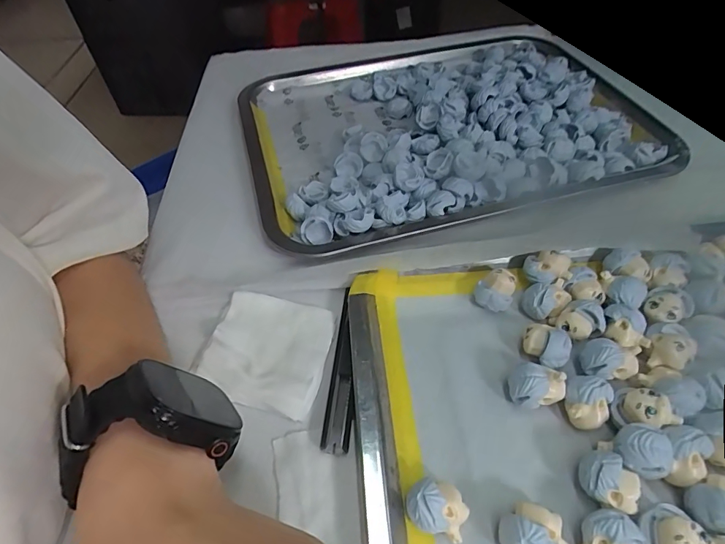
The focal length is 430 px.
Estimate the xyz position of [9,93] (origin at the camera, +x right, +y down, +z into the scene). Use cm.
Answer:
(-17.3, -8.7, 21.1)

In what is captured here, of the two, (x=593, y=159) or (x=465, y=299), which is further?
(x=593, y=159)

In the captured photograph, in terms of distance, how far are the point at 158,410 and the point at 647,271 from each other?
0.972ft

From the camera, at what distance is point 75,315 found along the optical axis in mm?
206

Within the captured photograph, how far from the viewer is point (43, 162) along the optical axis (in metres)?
0.217

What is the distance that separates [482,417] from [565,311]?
8.3 cm

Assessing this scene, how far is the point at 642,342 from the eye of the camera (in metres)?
0.249

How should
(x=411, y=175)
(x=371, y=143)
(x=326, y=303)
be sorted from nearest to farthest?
1. (x=326, y=303)
2. (x=411, y=175)
3. (x=371, y=143)

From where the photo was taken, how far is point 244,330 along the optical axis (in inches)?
10.88

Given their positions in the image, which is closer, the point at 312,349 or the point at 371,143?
the point at 312,349

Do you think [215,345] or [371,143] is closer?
[215,345]

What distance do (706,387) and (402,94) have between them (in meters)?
0.382

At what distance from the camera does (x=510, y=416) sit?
24.2 centimetres

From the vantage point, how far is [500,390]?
251 millimetres

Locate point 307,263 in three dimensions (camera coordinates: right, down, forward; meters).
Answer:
(-0.039, -0.006, 0.303)

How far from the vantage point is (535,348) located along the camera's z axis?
250 millimetres

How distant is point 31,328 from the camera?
0.176m

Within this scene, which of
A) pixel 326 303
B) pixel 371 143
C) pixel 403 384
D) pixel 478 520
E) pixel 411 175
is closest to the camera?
pixel 478 520

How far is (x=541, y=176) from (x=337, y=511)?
0.288 m

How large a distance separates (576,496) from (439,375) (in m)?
0.089

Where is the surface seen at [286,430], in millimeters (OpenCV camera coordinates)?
(-43, 89, 242)

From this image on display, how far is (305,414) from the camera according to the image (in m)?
0.245

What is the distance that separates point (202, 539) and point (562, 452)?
0.181 metres
